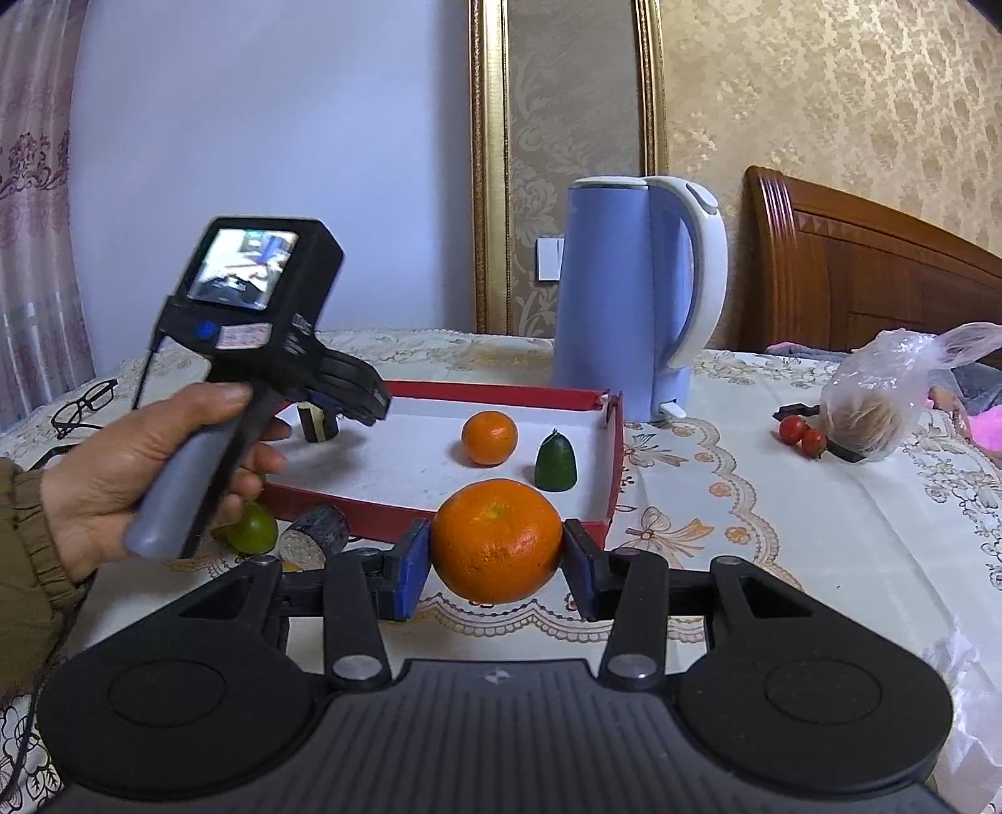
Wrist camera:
For this photo, is the dark green fruit near (555, 459) or the blue kettle closer to the camera?
=> the dark green fruit
How wide must the gripper open to fit around the dark green fruit near (555, 459), in centimeters?
=> approximately 2.8 cm
What distance separates the plastic bag from the camera, in centimeters?
=> approximately 30.6 cm
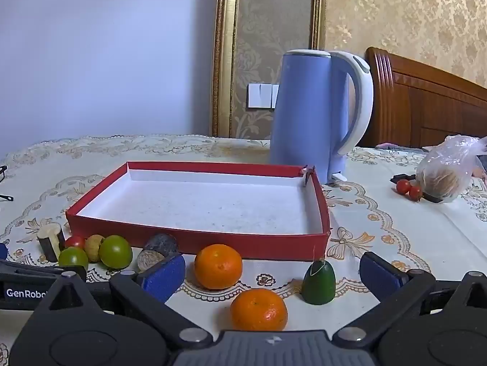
For this photo, is the small green pointed fruit near (319, 284) or the cherry tomato near (403, 185) closer to the camera?
=> the small green pointed fruit
How wide must the gripper open to fit around the small green pointed fruit near (319, 284), in centimeters?
=> approximately 2.9 cm
What distance separates the green tomato near (114, 252) from the camera, in centimeters?
=> approximately 23.0 cm
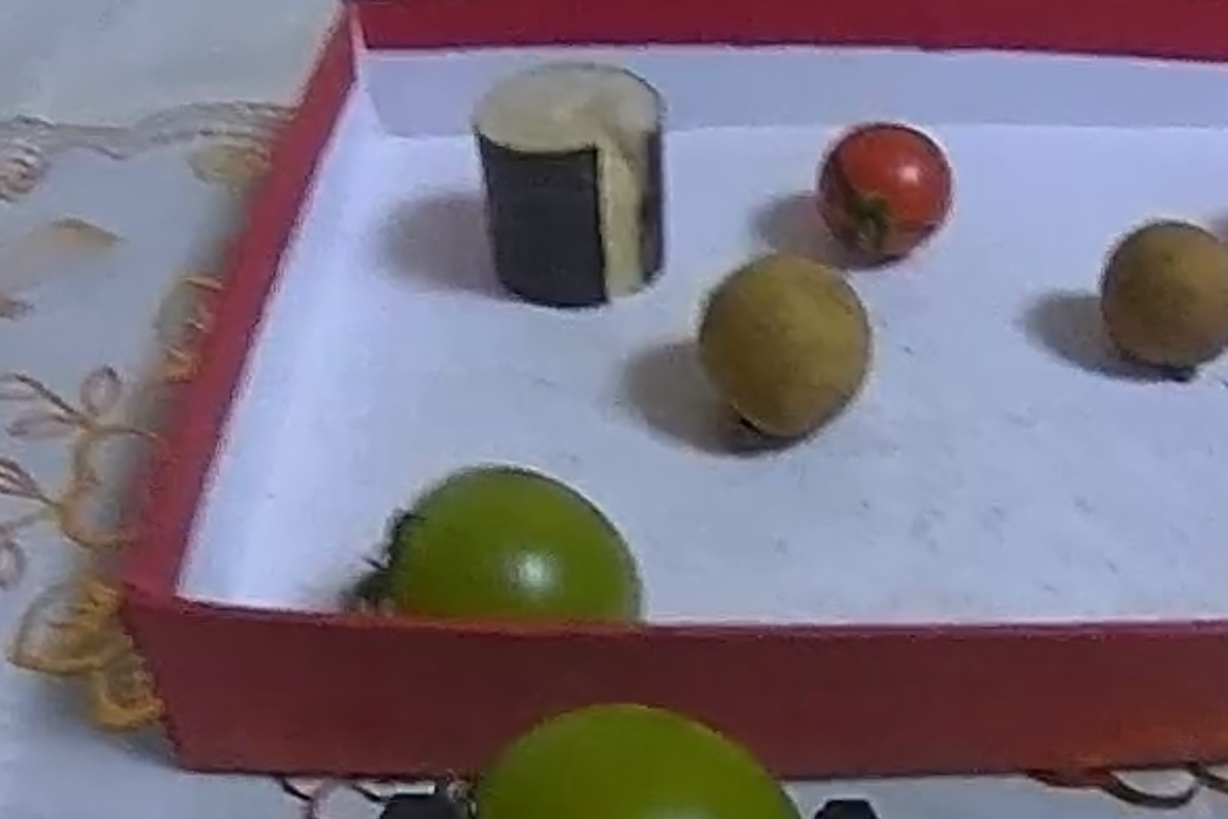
For this photo, is the red tray or the red tomato near (884, 182) closer to the camera?
=> the red tray
How wide must the gripper open to fit around the red tomato near (884, 182), in centimeters?
=> approximately 2.7 cm
